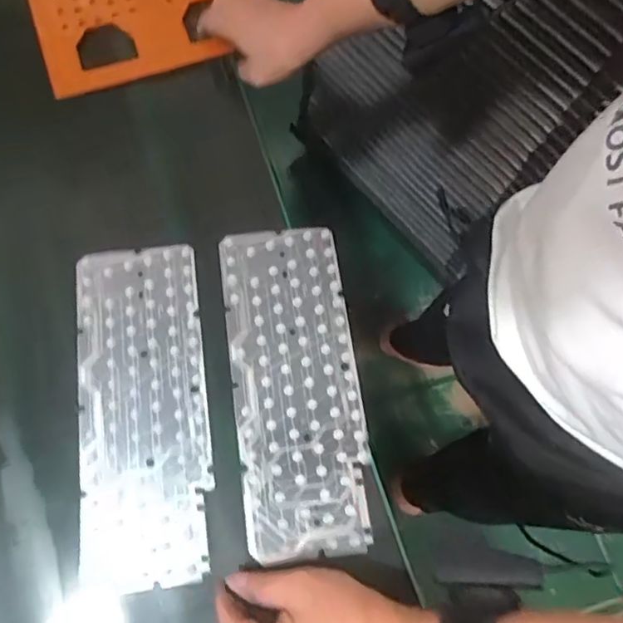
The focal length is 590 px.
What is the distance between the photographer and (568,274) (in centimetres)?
36.7

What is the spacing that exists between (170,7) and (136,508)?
0.511m

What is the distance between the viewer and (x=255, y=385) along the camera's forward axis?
0.526 m

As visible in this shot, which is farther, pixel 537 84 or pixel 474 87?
pixel 474 87

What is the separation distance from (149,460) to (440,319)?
84.5 centimetres

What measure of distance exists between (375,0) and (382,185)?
2.314 feet

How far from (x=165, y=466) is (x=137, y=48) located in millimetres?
431

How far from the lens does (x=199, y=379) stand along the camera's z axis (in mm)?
516

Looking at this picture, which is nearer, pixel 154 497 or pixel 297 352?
pixel 154 497

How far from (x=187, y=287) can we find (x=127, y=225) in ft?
0.780

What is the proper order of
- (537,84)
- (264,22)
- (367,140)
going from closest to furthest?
1. (264,22)
2. (537,84)
3. (367,140)

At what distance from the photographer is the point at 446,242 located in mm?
1176

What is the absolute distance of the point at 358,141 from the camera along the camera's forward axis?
1.113m

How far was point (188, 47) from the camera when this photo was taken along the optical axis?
60.3cm

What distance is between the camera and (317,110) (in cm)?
110.9

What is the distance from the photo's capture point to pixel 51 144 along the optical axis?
0.658 metres

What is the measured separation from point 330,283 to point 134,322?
18.4 cm

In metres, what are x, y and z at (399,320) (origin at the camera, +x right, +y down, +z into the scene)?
(0.197, 0.018, 1.387)

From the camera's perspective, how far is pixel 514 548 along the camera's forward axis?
115.5 centimetres

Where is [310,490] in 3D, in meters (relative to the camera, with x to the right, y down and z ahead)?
(-0.003, 0.148, 0.502)

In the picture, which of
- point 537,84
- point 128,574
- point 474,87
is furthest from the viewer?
point 474,87

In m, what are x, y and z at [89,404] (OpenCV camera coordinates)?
(-0.196, 0.081, 0.506)

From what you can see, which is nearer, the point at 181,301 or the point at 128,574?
the point at 128,574
